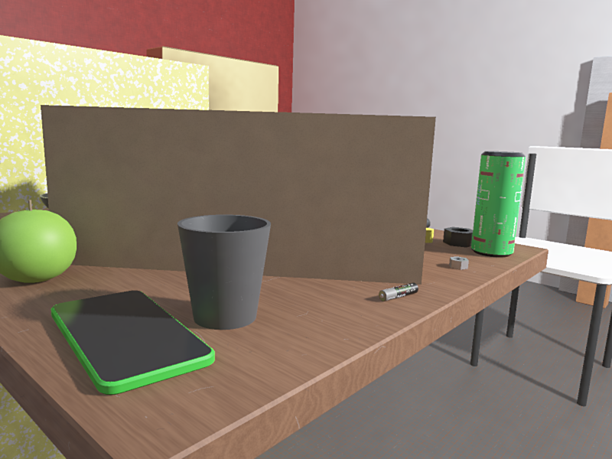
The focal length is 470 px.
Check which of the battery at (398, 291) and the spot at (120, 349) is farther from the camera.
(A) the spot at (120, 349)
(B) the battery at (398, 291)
B
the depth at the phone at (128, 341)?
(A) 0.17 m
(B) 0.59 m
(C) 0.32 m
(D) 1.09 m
C
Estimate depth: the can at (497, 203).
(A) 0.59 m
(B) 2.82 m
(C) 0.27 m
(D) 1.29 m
A
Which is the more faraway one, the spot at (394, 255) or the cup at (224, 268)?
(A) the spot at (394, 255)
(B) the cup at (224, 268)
A
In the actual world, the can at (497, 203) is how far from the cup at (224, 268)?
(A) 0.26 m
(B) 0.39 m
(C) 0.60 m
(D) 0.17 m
B
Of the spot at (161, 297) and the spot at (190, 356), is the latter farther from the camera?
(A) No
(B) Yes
A
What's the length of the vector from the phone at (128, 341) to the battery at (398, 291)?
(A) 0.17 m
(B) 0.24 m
B
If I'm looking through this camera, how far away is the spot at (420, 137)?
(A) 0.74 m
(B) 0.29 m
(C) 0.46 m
C
